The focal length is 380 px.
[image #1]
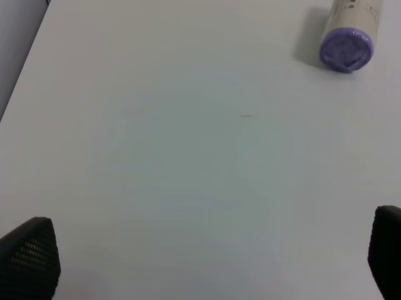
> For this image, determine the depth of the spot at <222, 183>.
roughly 40 cm
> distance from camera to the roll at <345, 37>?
roughly 44 cm
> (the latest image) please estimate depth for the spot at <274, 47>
roughly 50 cm
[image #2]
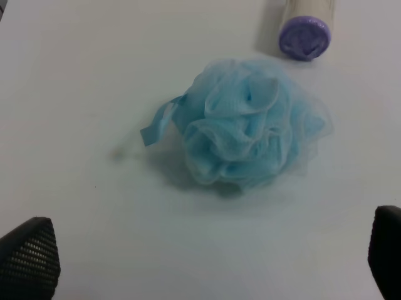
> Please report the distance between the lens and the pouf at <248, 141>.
roughly 32 cm
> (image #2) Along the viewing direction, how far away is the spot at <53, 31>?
roughly 53 cm
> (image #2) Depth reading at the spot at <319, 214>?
roughly 37 cm
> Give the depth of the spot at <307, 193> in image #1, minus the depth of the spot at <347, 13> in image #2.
-14 cm
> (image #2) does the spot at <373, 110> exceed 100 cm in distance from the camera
no
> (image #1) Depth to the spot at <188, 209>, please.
roughly 38 cm
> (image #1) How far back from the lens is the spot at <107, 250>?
roughly 36 cm
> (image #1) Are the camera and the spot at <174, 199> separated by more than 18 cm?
yes
